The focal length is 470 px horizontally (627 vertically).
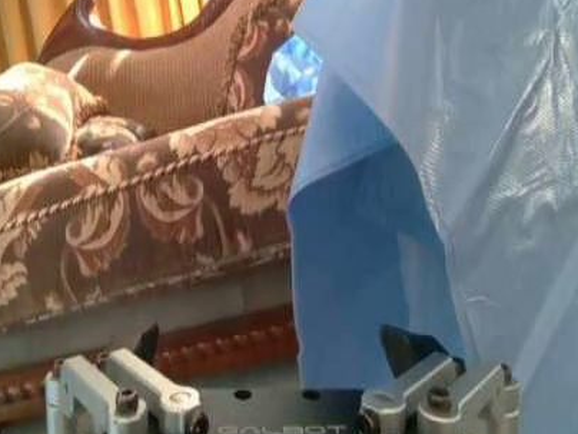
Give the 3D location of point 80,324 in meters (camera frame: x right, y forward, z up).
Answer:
(-0.452, 0.976, -0.175)

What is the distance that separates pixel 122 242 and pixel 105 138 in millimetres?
612

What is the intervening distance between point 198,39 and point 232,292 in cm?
103.6

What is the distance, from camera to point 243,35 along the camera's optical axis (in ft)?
4.90

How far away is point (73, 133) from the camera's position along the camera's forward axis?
1.34 meters

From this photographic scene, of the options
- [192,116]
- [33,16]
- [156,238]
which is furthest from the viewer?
[33,16]

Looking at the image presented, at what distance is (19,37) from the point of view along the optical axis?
2.39 m

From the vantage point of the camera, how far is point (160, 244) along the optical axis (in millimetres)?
889

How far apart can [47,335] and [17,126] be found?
1.266 feet

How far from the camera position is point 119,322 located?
0.99 metres

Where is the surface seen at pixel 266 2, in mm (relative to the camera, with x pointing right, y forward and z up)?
(-76, 1518, 535)

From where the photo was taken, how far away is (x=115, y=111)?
1.68 m

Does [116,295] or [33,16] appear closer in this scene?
[116,295]

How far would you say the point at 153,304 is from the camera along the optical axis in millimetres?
984

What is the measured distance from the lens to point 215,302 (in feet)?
3.28

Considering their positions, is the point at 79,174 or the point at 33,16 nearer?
the point at 79,174

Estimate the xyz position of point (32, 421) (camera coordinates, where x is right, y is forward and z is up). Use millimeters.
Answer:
(-653, 1136, -390)

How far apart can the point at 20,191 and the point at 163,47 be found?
97.6 centimetres

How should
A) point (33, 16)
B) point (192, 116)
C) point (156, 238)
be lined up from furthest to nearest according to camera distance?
point (33, 16)
point (192, 116)
point (156, 238)

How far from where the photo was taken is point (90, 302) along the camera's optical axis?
2.962ft

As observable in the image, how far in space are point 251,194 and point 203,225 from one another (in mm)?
102

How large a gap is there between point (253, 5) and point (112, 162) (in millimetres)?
793
